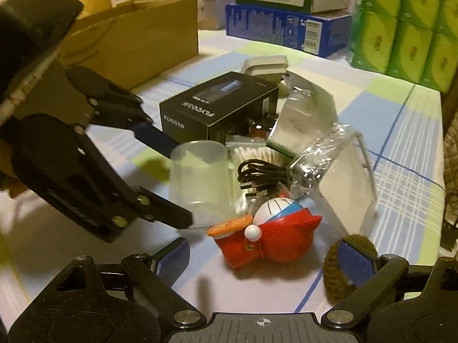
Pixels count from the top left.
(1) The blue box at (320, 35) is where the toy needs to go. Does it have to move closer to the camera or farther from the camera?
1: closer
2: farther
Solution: 2
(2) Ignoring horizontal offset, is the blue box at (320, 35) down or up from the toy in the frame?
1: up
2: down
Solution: 1
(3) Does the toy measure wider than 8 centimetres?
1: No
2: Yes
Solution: 1
